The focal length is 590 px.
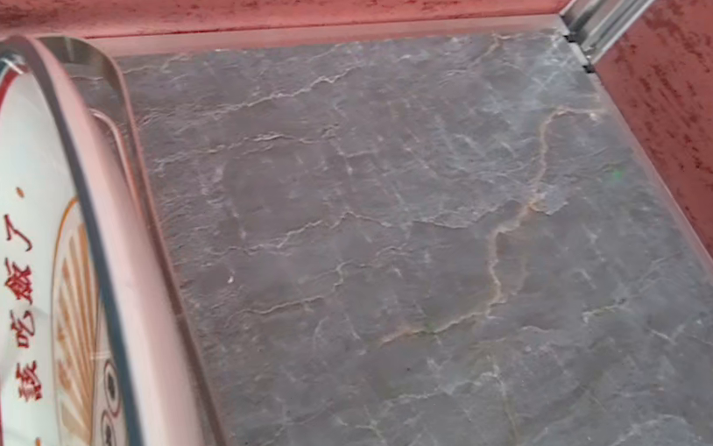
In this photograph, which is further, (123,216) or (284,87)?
(284,87)

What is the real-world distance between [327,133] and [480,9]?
20.1 centimetres

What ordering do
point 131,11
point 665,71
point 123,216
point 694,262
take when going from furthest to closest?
point 665,71 > point 694,262 > point 131,11 > point 123,216

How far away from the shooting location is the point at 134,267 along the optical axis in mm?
70

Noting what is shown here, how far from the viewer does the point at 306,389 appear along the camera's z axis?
287mm

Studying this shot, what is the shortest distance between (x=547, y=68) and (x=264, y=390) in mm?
303

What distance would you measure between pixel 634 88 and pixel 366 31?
246 mm

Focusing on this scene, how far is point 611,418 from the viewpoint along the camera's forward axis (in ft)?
1.12

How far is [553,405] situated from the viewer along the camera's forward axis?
0.33 meters

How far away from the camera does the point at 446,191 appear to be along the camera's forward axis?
0.37 metres

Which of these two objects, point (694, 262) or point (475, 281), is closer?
point (475, 281)

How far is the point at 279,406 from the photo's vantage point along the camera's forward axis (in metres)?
0.28

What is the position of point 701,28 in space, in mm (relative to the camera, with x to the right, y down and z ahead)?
(240, -133, 474)

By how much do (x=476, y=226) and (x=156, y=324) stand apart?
31.3 centimetres

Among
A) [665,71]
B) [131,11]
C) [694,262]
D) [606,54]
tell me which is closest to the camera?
[131,11]

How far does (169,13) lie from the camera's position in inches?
14.07

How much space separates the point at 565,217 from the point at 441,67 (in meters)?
0.12

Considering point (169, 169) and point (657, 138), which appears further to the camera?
point (657, 138)

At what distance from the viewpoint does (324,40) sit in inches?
15.37

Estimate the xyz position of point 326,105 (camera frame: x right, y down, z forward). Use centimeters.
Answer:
(-2.1, -6.9, 36.8)

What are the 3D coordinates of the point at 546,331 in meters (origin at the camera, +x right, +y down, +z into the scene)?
(0.098, 0.053, 0.352)

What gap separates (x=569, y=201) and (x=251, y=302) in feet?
0.71

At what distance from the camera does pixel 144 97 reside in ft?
1.06
